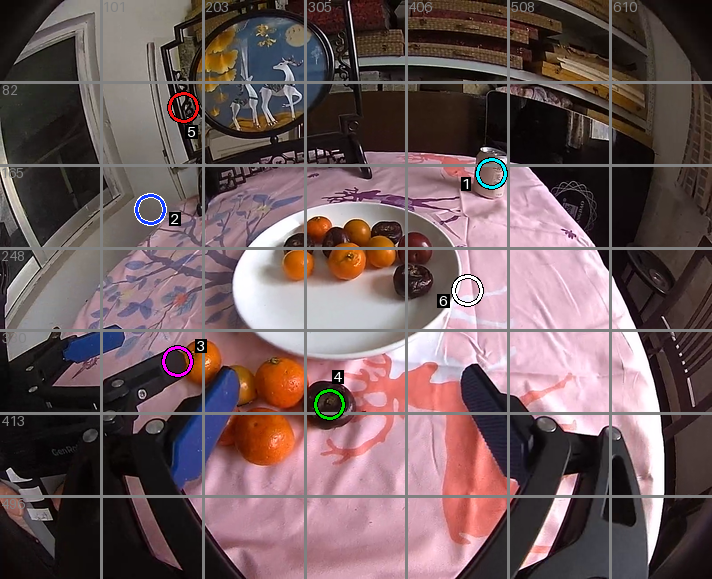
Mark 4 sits 20 centimetres from the camera.
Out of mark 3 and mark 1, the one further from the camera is mark 1.
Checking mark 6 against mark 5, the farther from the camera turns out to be mark 5.
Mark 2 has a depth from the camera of 111 centimetres.
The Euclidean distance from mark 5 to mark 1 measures 64 centimetres.
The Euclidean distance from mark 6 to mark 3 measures 28 centimetres.
